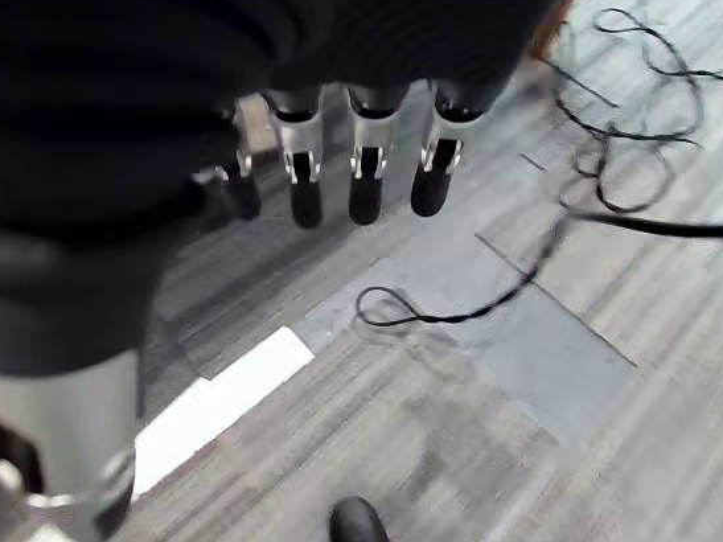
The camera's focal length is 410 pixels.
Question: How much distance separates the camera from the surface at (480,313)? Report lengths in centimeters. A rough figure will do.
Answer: Roughly 67cm.

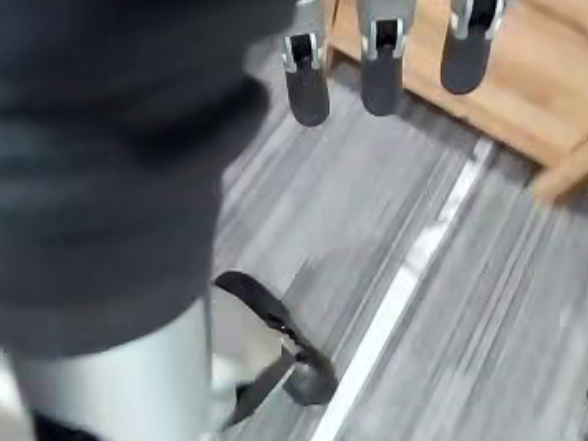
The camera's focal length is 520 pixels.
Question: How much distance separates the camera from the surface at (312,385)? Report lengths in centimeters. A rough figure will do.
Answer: Roughly 76cm.

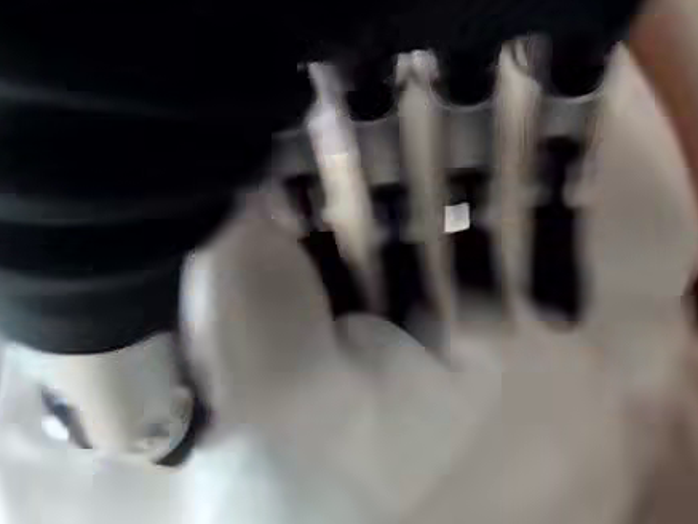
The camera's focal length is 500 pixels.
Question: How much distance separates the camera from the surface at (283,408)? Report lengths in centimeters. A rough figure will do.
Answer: Roughly 13cm.

